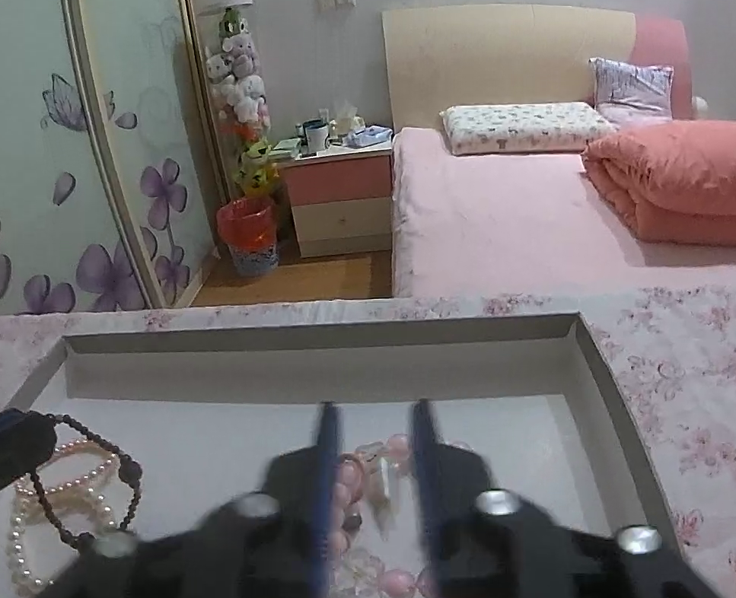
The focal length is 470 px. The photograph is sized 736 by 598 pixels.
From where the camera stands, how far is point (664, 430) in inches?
7.66

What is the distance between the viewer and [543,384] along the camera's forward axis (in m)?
0.231

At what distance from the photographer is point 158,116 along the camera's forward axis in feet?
5.383

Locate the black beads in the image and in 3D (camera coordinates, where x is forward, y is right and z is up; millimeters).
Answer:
[102, 491], at (199, -138, -99)

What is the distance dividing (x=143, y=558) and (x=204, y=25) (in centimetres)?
224.7

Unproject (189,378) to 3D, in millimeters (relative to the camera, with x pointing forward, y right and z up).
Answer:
(262, -107, -47)

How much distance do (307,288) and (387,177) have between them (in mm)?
548

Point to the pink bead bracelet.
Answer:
(399, 581)

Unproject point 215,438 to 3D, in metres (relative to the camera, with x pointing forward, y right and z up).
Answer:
(0.230, -0.081, -0.073)

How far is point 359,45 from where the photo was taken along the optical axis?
1877mm

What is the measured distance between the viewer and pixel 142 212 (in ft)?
5.044

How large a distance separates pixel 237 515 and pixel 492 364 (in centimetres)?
18.8

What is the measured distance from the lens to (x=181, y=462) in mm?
216

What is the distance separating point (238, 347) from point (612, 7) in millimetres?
2308

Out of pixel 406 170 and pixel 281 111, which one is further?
pixel 281 111

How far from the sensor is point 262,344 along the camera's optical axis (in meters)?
0.257

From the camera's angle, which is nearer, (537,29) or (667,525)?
(667,525)

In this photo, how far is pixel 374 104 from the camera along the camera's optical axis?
2014mm

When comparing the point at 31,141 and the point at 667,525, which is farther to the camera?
the point at 31,141
